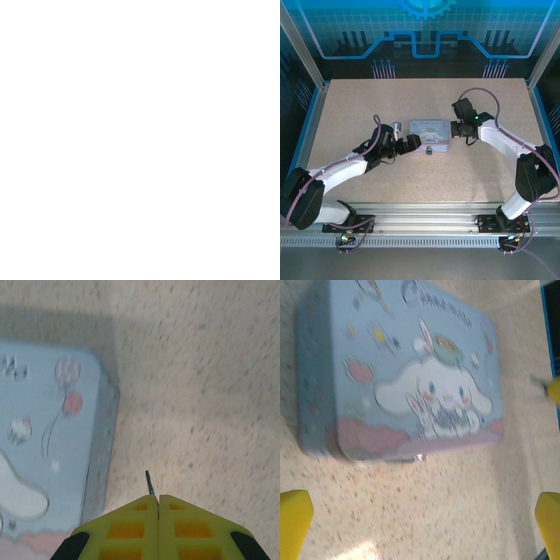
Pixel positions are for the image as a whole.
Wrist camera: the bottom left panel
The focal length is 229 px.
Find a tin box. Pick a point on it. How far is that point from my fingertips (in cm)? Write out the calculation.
Where the fingertips would meet: at (158, 507), depth ≈ 9.3 cm
Tin box: at (26, 443), depth ≈ 13.1 cm
Forward = object depth - fingertip depth = 13.1 - 9.3 = 3.8 cm
Right of the fingertips ≈ -7.6 cm
Down from the fingertips ≈ -2.2 cm
Total distance = sqrt(forward^2 + right^2 + down^2) = sqrt(3.8^2 + (-7.6)^2 + (-2.2)^2) = 8.8 cm
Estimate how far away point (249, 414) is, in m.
0.206
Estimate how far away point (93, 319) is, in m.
0.215
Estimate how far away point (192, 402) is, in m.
0.207
